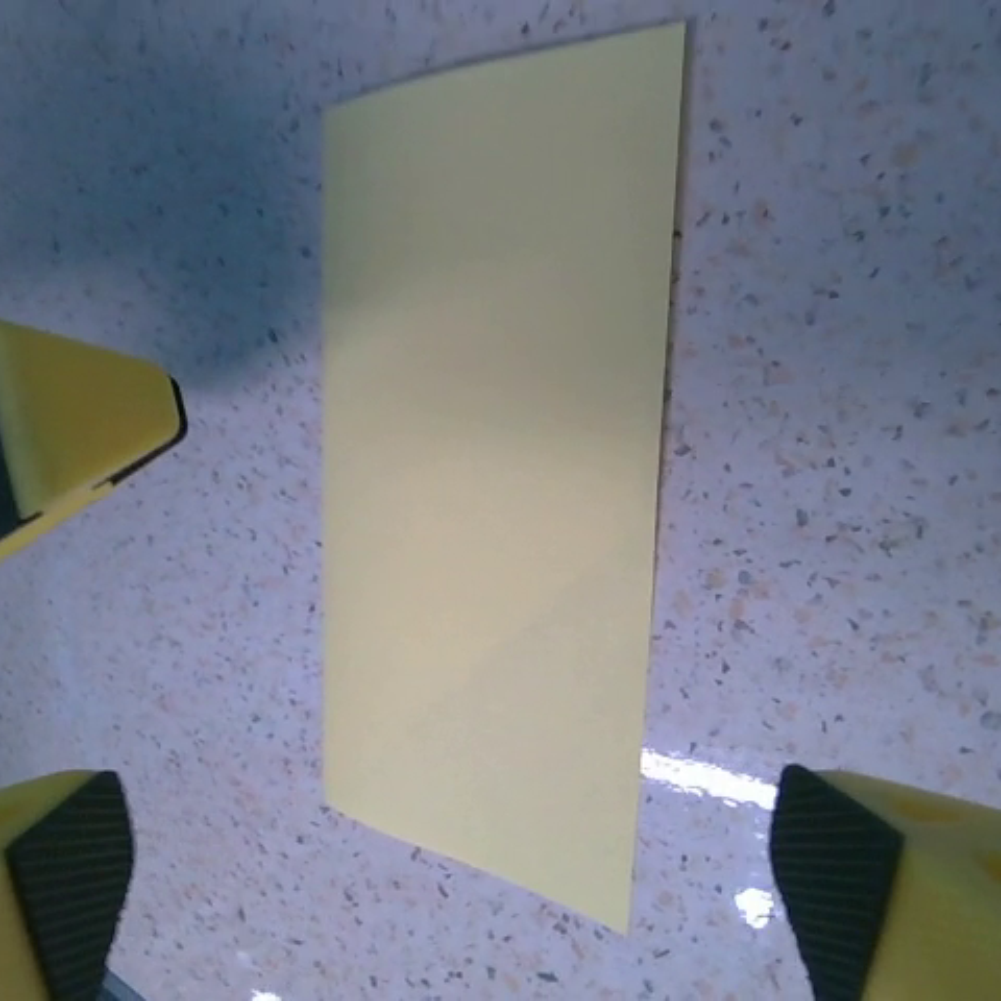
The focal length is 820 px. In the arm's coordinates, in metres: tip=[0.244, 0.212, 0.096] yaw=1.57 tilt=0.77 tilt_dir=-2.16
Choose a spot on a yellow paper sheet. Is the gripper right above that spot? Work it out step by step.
Yellow paper sheet: at (501, 209)
Where the gripper would land: (731, 658)
Error right in the image ≈ -0.052 m
Error up in the image ≈ 0.096 m
Image right, in the arm's axes = (cos(yaw), sin(yaw)) = (cos(1.57), sin(1.57)) = (0.001, 1.000)
Image up, in the arm's axes = (-sin(yaw), cos(yaw)) = (-1.000, 0.001)
Move = error right × image right + error up × image up = -0.052 × (0.001, 1.000) + 0.096 × (-1.000, 0.001) = (-0.096, -0.052) m
Goal = tip + move = (0.244, 0.212) + (-0.096, -0.052) = (0.148, 0.160) m
Distance to move = √((-0.096)² + (-0.052)²) = 0.109 m
Lined up (within 0.02 m)? 0.109 ≥ 0.02, so no
